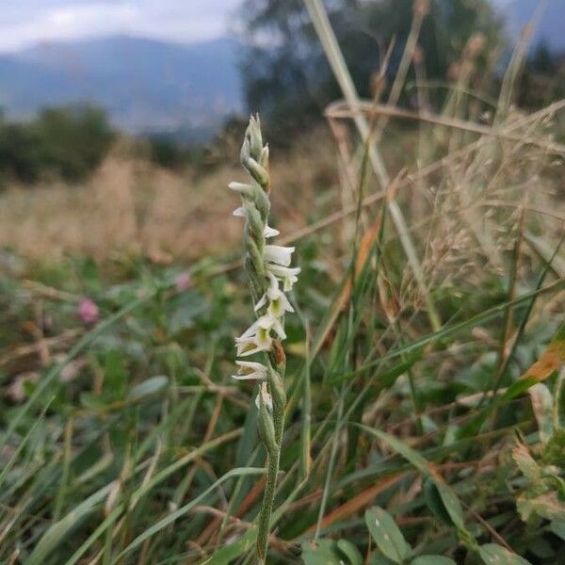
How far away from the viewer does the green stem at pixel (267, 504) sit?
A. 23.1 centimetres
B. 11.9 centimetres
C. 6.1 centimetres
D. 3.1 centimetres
A
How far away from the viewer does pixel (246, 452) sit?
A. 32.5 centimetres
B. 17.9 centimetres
A
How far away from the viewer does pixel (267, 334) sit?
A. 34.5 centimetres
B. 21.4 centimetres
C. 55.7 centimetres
B
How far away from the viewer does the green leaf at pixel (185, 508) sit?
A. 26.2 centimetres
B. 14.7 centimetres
A
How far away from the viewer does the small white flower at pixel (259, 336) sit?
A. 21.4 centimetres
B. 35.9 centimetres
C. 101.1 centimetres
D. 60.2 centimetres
A
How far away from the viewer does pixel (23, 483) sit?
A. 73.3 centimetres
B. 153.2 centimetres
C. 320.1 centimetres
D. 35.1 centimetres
D
